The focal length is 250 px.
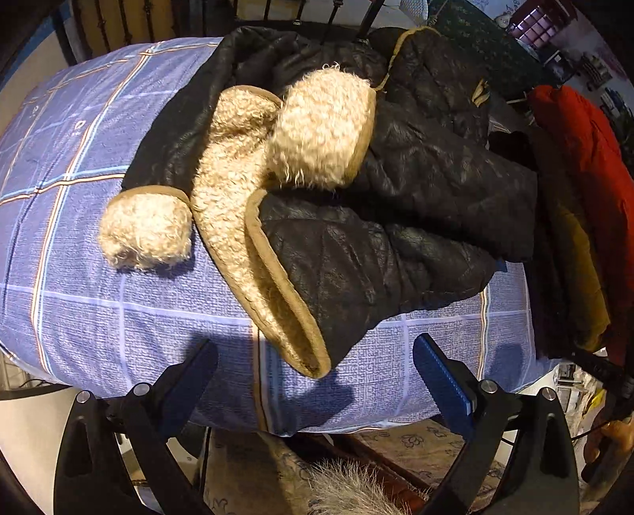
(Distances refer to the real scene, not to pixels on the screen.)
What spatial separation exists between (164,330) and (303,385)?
0.493ft

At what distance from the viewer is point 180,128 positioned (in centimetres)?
17.4

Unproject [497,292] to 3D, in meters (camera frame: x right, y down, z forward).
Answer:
(0.295, 0.054, 0.318)

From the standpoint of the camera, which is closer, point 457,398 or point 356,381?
point 457,398

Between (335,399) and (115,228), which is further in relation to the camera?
(335,399)

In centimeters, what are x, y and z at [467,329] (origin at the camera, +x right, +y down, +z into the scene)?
(21.6, 10.1, 29.1)

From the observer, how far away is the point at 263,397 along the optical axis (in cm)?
21.1

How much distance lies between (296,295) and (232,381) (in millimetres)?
137

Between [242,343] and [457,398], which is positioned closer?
[457,398]

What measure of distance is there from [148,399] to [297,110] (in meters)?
0.166

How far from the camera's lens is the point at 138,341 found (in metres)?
0.185

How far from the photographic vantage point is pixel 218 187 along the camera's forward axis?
194 millimetres

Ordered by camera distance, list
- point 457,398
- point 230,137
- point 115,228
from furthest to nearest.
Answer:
point 230,137, point 115,228, point 457,398

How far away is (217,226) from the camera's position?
0.620 ft

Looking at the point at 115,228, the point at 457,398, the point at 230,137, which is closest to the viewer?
the point at 457,398

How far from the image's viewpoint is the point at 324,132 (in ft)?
0.447

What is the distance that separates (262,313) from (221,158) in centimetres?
14.1

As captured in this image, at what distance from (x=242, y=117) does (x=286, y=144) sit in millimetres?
78

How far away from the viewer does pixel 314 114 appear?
13.4 centimetres

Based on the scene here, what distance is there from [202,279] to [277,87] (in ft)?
0.756

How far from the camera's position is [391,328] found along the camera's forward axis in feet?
0.870

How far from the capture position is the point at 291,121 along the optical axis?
0.134 metres

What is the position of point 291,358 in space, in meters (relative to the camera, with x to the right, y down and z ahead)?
(-0.021, 0.084, 0.190)
